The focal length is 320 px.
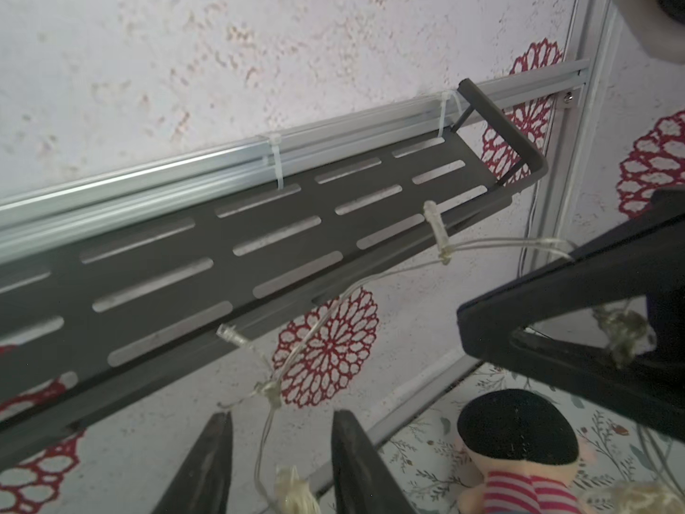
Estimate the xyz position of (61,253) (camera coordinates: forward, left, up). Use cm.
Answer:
(15.7, 16.2, 0.2)

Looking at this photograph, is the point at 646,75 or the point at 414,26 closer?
the point at 414,26

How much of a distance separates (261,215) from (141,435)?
0.234 meters

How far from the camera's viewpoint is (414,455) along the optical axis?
0.078 meters

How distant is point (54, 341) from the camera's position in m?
0.141

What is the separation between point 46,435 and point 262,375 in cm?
21.9

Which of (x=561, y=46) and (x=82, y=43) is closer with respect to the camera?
(x=82, y=43)

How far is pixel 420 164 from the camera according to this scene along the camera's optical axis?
0.983 feet

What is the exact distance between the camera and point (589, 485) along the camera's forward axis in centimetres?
42.8

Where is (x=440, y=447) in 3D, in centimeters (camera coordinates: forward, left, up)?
(46.9, -12.9, -24.5)

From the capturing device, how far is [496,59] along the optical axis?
400mm

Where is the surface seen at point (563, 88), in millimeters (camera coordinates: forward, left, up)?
(471, -288, 211)

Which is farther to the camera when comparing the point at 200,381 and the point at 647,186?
the point at 647,186

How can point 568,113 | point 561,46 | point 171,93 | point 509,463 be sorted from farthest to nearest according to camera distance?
1. point 568,113
2. point 561,46
3. point 509,463
4. point 171,93

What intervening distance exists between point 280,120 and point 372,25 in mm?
119

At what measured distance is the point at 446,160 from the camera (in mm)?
311

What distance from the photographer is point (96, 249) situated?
16.4 cm

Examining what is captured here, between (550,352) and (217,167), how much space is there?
204 mm

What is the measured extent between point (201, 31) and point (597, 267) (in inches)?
9.31

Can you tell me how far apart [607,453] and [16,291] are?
2.043 feet

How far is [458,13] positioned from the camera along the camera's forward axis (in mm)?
338

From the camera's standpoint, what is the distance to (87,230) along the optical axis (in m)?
0.165

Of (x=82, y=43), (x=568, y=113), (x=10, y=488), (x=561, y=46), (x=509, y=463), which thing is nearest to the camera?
(x=82, y=43)
